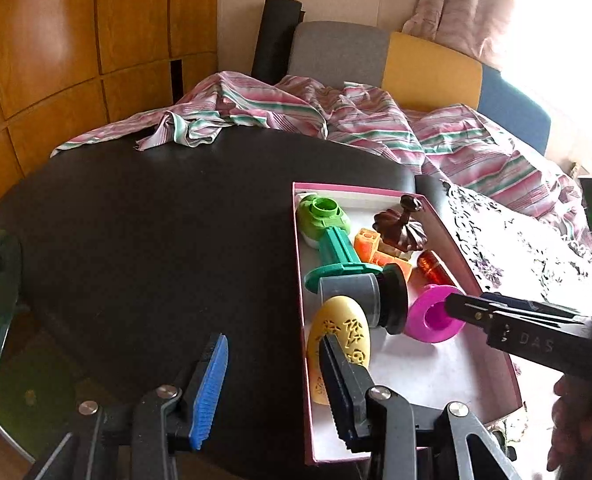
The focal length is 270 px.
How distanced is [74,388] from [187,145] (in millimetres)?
465

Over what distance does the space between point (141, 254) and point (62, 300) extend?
11.0cm

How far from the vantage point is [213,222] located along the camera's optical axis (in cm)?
31.7

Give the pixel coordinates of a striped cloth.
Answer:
(318, 110)

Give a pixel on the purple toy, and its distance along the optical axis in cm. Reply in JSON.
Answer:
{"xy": [428, 318], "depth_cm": 21.0}

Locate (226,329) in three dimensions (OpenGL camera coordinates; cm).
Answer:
(-5.8, -7.5, -21.3)

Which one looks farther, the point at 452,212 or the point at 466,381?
the point at 452,212

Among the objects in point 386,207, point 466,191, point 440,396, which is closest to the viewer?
point 440,396

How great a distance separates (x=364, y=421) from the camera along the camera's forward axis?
0.07 meters

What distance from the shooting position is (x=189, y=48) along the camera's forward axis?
979mm

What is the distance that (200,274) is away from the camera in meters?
0.26

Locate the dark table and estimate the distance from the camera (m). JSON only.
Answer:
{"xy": [141, 243], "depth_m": 0.279}

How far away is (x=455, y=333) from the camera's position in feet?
0.67

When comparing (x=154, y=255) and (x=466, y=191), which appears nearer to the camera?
(x=154, y=255)

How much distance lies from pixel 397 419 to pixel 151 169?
19.03 inches

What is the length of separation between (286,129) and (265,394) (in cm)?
59.9

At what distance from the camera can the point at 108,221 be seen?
0.31 metres

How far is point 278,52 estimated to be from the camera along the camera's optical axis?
0.97 meters

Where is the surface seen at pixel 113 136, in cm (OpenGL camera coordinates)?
(-45.2, 27.9, -54.1)

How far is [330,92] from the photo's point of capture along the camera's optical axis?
0.83 meters
